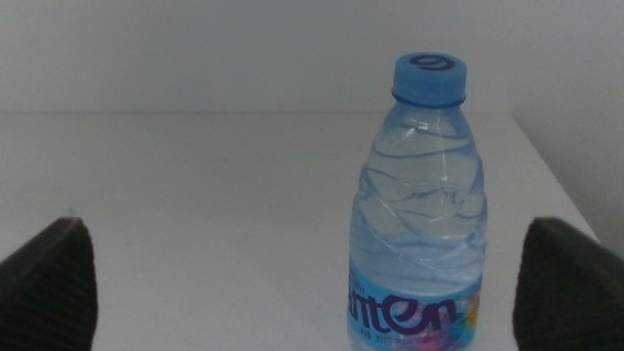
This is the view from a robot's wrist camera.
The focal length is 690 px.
What is the distance that the fingertips are from the bottle? 19.6cm.
